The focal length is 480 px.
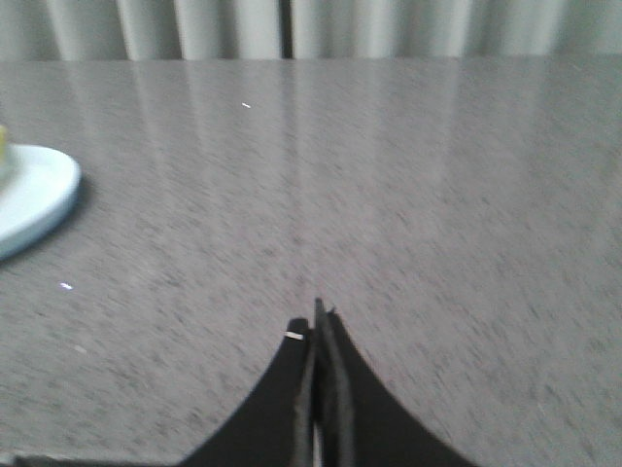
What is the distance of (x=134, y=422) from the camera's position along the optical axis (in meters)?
0.215

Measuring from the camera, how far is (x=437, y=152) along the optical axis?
0.431 m

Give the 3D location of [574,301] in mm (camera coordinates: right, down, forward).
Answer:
(148, 44, 267)

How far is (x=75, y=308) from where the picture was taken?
27.7 centimetres

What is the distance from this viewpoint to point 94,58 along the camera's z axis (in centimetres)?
76.7

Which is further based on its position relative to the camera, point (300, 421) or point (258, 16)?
point (258, 16)

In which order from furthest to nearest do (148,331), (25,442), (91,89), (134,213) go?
(91,89), (134,213), (148,331), (25,442)

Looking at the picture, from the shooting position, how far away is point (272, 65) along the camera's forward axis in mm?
692

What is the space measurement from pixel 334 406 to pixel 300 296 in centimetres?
20.3

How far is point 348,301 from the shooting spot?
0.895ft

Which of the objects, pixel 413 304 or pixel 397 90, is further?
pixel 397 90

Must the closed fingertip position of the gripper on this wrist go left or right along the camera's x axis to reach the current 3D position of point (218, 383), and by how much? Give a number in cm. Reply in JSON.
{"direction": "left", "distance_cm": 4.6}

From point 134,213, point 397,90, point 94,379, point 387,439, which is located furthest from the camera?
point 397,90

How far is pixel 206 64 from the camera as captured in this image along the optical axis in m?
0.709

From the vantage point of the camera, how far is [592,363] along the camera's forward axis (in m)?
0.233

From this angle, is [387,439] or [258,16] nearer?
[387,439]

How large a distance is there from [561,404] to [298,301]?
0.137 m

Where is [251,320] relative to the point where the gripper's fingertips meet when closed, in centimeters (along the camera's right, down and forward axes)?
(-3.4, 2.2, 14.7)

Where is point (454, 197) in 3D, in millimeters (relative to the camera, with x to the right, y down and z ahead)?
(111, -18, 363)

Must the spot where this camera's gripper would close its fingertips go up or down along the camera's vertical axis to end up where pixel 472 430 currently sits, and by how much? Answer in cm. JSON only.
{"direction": "down", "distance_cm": 5.7}

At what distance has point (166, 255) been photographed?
12.47 inches

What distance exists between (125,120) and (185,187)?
186mm

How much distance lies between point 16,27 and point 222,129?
0.498 metres

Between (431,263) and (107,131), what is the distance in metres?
0.368

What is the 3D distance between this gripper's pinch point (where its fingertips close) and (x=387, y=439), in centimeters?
5.1

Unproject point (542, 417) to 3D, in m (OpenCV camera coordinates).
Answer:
(0.102, 0.085, 0.209)

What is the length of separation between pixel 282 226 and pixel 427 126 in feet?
0.721
